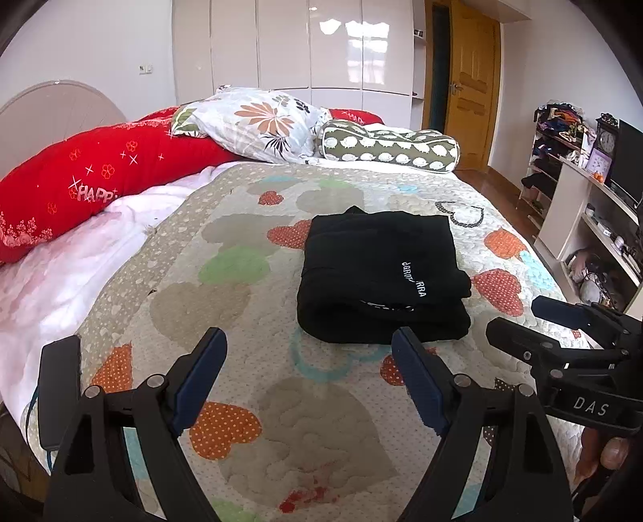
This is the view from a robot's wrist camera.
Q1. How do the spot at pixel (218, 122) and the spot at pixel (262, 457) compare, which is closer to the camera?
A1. spot at pixel (262, 457)

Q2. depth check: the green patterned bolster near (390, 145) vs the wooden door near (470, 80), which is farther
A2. wooden door

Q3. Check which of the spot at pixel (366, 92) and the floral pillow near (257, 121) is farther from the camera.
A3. spot at pixel (366, 92)

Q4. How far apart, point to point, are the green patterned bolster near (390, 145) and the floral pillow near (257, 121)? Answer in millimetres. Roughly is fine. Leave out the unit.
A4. 371

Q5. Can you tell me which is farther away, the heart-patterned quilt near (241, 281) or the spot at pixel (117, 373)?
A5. heart-patterned quilt near (241, 281)

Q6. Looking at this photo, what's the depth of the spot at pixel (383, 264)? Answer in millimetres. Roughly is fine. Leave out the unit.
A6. 252

